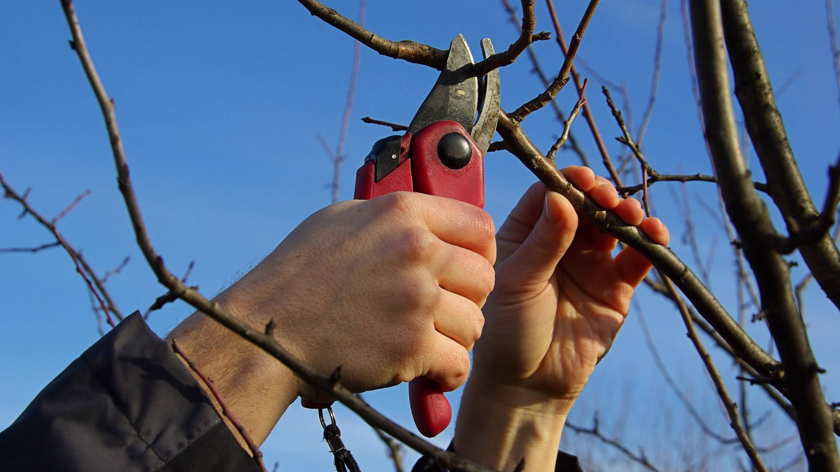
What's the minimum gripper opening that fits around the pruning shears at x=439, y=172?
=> Approximately 61mm
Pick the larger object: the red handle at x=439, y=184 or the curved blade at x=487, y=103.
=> The red handle
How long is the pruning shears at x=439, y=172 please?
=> Approximately 204mm
